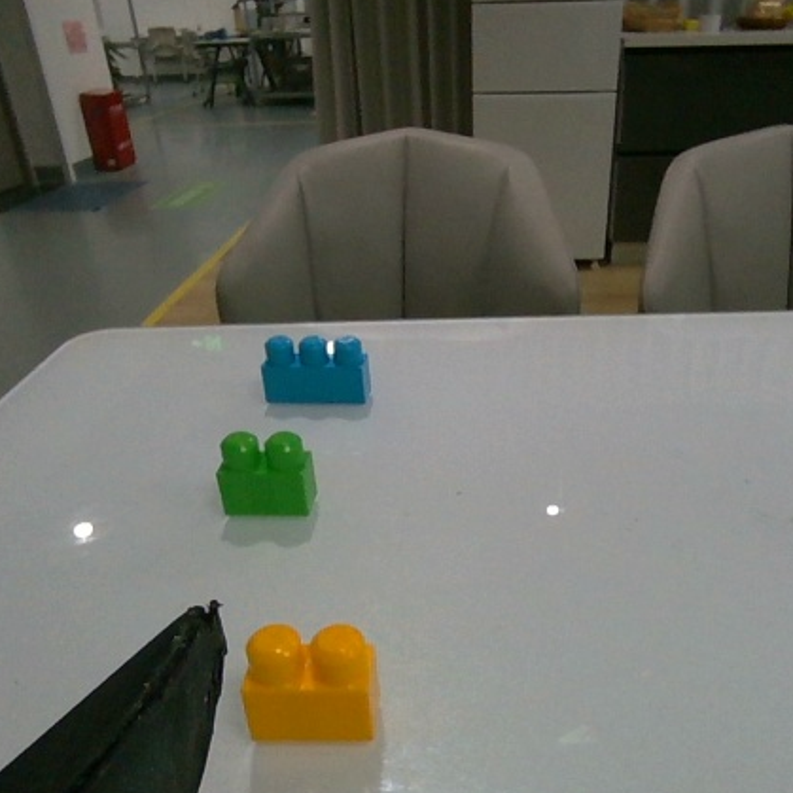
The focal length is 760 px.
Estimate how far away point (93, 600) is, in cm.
48.0
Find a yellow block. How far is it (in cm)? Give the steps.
Position in the image: (311, 682)
Opposite edges: (243, 683), (377, 683)
Size in pixels = 377 - 243 = 134 px
True size ~ 6.5 cm
Depth = focal length * true size / size in pixels = 760 * 6.5 / 134 = 36.9 cm
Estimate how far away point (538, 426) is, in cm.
65.7
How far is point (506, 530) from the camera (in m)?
0.53
